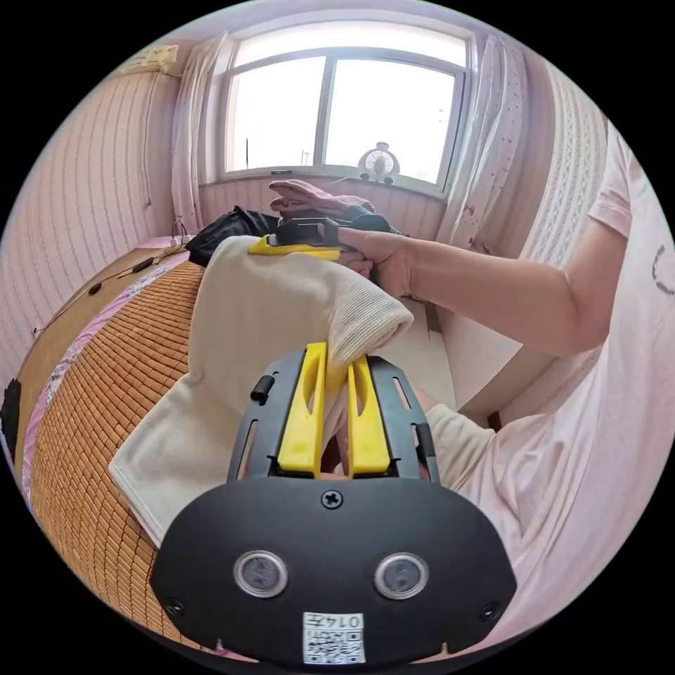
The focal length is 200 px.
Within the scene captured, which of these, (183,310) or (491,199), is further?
(491,199)

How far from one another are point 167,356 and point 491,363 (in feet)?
4.218

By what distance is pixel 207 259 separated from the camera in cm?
57.1

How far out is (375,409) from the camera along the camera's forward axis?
0.262 feet

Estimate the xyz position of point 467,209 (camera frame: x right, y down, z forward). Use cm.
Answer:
(83.0, -88.7, 95.6)

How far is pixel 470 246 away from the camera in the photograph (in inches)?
43.99

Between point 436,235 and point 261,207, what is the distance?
1484 millimetres

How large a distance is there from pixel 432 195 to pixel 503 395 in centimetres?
137.6

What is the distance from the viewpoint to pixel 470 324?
111.1 cm

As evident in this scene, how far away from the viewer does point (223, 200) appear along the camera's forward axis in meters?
1.361

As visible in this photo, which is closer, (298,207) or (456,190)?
(298,207)

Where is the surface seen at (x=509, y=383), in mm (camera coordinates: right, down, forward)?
(823, 188, 747)

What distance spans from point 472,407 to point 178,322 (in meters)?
1.440

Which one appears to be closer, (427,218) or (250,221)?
(250,221)

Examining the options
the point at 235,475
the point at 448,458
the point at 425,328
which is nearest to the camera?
the point at 235,475

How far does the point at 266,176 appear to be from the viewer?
3.964 ft

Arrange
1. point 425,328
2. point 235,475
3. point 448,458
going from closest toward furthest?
point 235,475, point 448,458, point 425,328

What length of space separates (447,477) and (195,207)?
231.0cm

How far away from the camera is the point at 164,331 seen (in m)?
0.479

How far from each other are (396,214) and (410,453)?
1639 mm

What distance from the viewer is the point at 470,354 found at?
103.9 cm

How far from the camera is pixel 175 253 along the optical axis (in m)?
0.887

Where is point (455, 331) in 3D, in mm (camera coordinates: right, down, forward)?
(839, -97, 1298)
